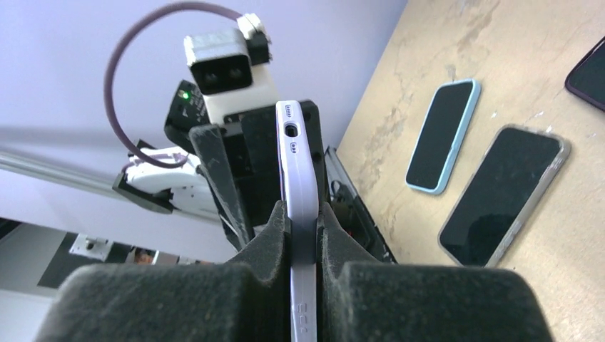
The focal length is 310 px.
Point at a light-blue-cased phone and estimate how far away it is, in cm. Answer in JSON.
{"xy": [450, 110], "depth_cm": 40.1}
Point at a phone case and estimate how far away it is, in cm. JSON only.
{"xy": [561, 156], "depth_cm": 25.8}
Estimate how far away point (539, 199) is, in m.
0.268
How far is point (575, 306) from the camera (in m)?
0.225
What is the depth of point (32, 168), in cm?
73.7
